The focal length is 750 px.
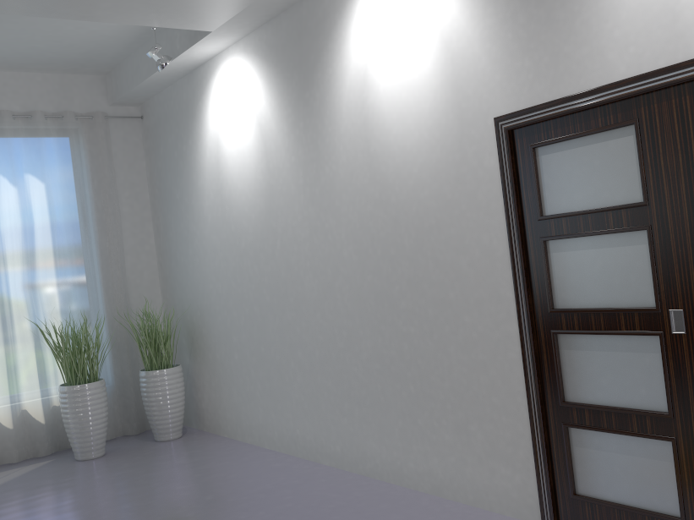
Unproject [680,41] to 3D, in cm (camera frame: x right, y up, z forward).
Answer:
(131, 86, 299)

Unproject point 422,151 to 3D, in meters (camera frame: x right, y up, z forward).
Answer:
(0.42, 0.61, 4.22)

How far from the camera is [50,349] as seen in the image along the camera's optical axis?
6745mm

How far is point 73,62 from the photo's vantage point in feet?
22.1

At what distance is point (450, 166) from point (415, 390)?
1.35 metres

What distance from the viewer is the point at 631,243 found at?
10.8 feet

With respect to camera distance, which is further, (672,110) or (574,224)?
(574,224)

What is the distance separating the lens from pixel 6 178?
21.7 ft

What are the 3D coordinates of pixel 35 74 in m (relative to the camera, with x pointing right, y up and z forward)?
(-2.89, 1.72, 6.89)

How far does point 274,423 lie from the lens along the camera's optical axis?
588cm

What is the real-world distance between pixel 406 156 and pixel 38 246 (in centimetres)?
402

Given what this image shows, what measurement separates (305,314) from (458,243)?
64.8 inches

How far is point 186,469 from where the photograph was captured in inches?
222

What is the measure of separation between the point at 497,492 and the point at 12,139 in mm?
5161

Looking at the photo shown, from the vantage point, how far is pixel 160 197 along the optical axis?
7.25 metres

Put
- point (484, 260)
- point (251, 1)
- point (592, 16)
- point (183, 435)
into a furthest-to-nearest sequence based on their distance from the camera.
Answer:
point (183, 435) → point (251, 1) → point (484, 260) → point (592, 16)

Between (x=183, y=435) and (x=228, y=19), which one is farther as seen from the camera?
(x=183, y=435)

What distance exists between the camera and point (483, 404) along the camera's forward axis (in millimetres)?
4038

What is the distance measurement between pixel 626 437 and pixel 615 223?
961mm

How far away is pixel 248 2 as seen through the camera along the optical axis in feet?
16.2

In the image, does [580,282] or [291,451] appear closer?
[580,282]

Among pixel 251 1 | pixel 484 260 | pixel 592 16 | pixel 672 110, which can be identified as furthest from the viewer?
pixel 251 1

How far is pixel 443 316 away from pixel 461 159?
2.90ft
